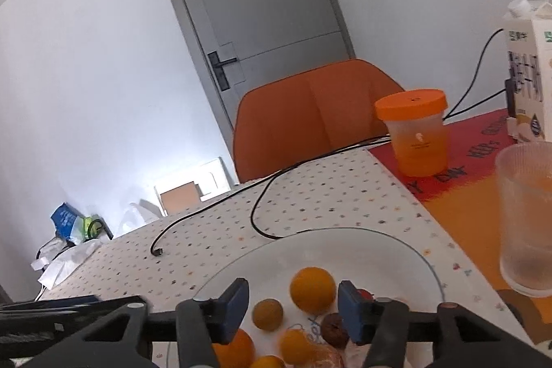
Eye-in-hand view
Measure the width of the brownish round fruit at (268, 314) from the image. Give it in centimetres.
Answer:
2.6 cm
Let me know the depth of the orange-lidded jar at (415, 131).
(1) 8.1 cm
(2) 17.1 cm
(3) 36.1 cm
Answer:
(3) 36.1 cm
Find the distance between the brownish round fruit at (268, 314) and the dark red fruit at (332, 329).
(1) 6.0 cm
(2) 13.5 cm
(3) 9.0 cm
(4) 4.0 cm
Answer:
(1) 6.0 cm
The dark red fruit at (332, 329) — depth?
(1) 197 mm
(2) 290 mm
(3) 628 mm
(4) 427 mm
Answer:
(1) 197 mm
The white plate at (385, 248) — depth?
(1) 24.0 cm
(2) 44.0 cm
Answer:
(1) 24.0 cm
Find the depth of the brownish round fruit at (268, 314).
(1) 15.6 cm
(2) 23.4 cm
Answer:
(2) 23.4 cm
